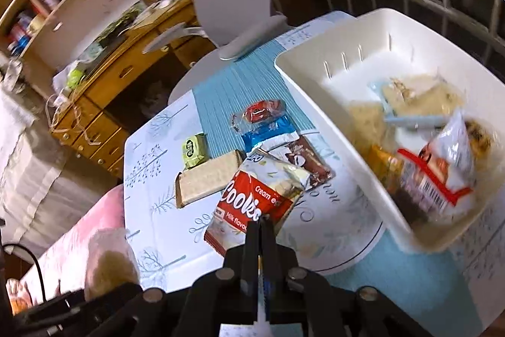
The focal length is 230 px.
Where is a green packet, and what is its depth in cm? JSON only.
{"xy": [195, 154], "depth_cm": 39.0}
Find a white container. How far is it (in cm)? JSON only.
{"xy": [382, 43], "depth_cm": 34.6}
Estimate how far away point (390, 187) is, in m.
0.233
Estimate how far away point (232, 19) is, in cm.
73.3
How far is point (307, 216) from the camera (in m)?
0.286
